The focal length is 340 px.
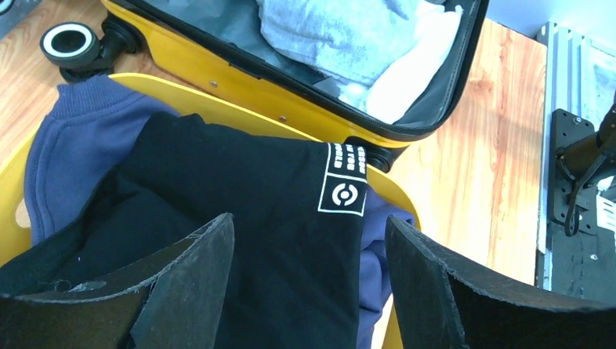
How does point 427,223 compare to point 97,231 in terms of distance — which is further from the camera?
point 427,223

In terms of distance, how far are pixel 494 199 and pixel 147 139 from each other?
1.398 ft

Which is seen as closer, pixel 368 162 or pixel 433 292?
pixel 433 292

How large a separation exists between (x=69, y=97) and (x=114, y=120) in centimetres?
3.2

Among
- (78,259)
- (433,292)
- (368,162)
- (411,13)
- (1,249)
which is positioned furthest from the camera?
(411,13)

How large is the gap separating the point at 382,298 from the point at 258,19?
38.5 centimetres

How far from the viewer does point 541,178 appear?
48.5 cm

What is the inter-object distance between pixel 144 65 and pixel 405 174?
35.5 cm

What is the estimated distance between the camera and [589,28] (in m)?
0.624

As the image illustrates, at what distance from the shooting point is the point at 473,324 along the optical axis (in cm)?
6.8

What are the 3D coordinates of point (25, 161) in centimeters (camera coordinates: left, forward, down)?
(20.5, 24.6, -0.9)

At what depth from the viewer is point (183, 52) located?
0.357 metres

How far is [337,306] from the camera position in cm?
23.0

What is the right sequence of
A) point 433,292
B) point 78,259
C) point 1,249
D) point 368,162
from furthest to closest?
point 368,162 > point 1,249 > point 78,259 > point 433,292

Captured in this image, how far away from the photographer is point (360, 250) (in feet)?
0.880

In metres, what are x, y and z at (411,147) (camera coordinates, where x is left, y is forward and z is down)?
(-0.139, 0.457, -0.036)

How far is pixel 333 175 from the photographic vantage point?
27.1 cm

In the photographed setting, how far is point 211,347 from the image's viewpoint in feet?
0.379

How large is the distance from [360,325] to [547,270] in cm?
31.9

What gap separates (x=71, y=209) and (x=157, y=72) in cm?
23.0

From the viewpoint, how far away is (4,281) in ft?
0.665

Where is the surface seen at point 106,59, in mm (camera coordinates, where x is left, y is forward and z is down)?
(224, 378, -128)

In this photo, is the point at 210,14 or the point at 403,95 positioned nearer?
the point at 403,95
